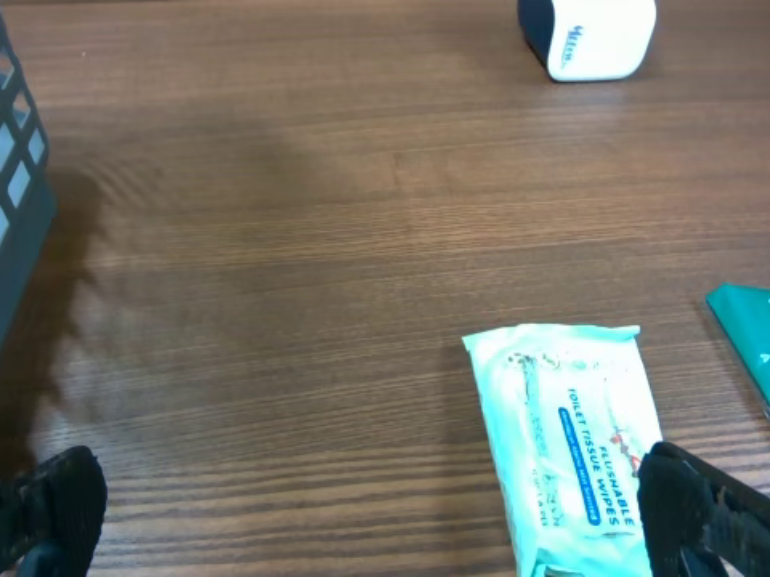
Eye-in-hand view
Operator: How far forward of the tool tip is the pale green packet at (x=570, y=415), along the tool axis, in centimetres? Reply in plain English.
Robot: In the pointing direction, the distance still to close between the jaws and the pale green packet at (x=570, y=415) is 10.1 centimetres.
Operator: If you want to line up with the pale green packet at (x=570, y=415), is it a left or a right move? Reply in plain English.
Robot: The lateral correction needed for the pale green packet at (x=570, y=415) is to the right.
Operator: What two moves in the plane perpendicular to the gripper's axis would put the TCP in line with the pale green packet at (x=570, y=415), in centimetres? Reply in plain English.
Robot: The sideways and vertical offset from the gripper's axis to the pale green packet at (x=570, y=415) is 8.3 centimetres to the right and 7.1 centimetres down.
